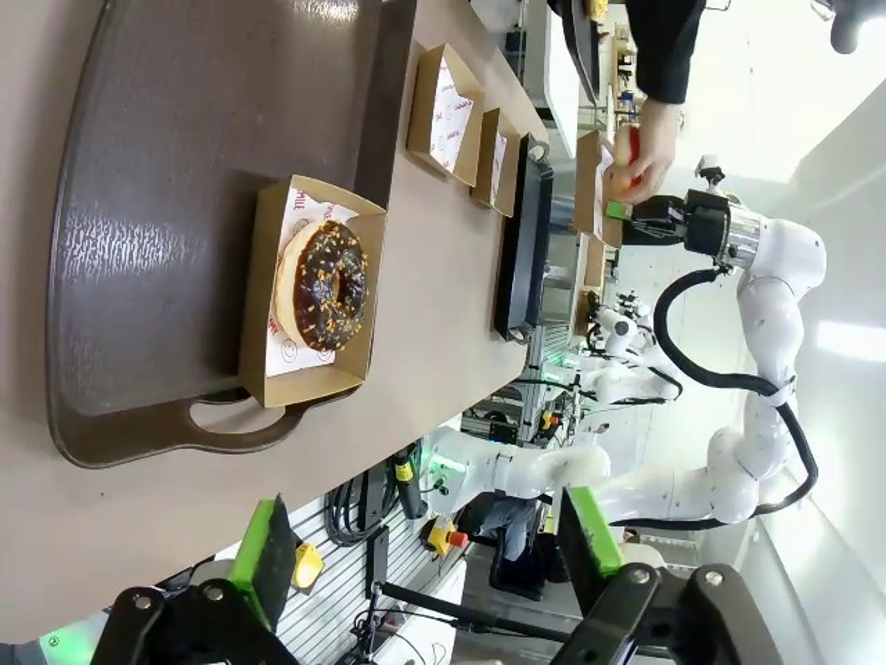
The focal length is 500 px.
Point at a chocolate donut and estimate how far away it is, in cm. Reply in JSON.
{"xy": [321, 276], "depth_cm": 33.1}
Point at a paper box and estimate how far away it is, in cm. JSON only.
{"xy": [485, 193], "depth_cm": 67.2}
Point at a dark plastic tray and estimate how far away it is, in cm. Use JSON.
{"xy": [211, 100], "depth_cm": 24.7}
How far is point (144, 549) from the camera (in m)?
0.247
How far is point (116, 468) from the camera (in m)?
0.229
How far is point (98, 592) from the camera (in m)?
0.212
